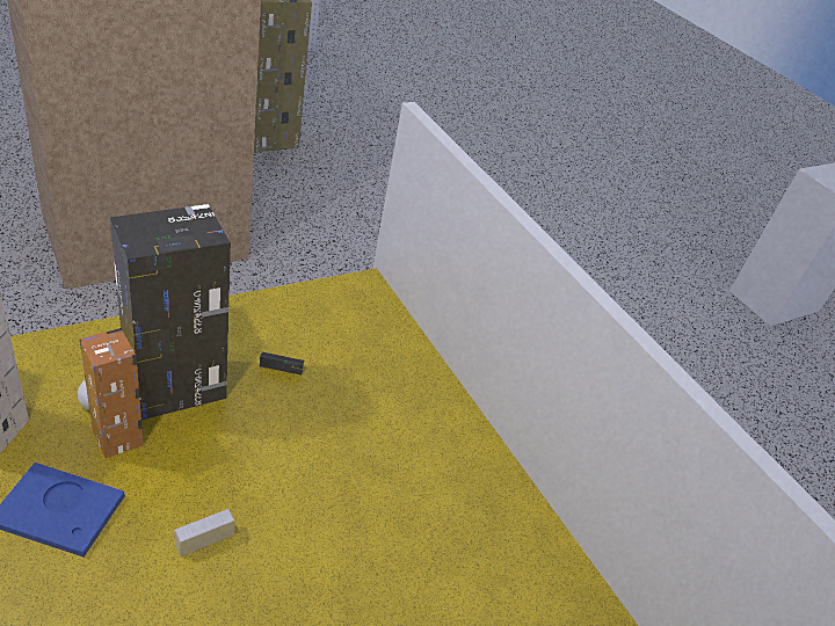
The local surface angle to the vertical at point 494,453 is 90°.
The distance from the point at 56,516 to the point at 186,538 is 14.4 cm.
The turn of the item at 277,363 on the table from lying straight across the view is 6°.
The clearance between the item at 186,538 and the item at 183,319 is 17.8 cm.
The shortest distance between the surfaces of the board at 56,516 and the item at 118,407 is 3.8 cm.
